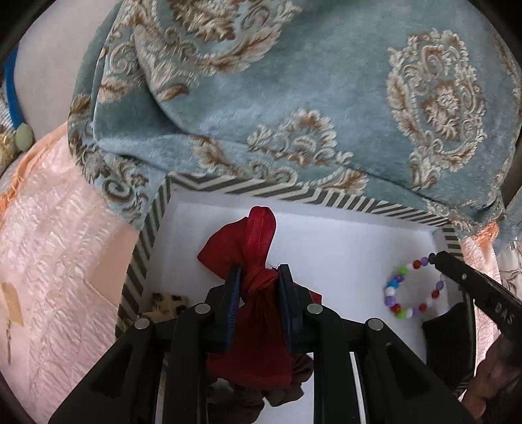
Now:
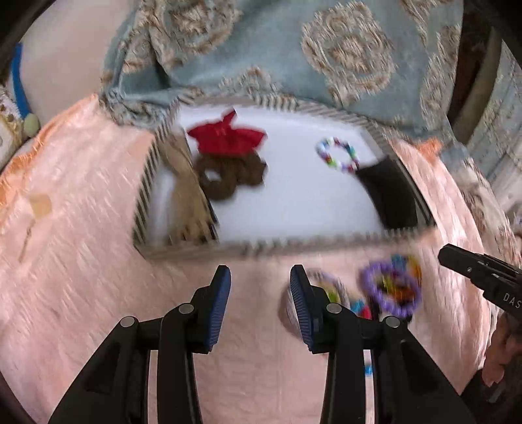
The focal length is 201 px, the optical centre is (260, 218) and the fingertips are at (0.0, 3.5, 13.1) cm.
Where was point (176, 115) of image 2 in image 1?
[169, 205]
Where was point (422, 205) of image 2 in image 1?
[473, 356]
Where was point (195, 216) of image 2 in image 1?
out of view
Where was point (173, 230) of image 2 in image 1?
out of view
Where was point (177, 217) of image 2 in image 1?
out of view
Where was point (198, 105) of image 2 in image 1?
[206, 191]
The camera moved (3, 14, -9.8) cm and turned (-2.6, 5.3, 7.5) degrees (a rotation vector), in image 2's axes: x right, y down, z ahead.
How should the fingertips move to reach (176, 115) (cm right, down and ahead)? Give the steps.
Match in image 1: (169, 205)
Lens distortion: too large to triangulate
Depth by eye: about 23.2 cm
Right of the camera: about -11.5 cm
Down from the camera: about -14.2 cm
Offset = (right, down, depth) - fingertips = (-11.5, -14.2, 23.2) - (0.0, 3.5, 13.1) = (-11.5, -17.7, 10.1) cm
Between the fingers? no
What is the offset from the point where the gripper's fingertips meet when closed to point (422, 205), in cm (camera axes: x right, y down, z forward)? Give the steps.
Match in image 1: (473, 356)
Lens distortion: too large to triangulate
Depth by eye: about 21.2 cm
Right of the camera: about 22.4 cm
Down from the camera: about -1.9 cm
Offset = (right, down, depth) - fingertips = (22.4, -1.9, 21.2) - (0.0, 3.5, 13.1) = (22.4, -5.4, 8.1) cm
Between the fingers? no
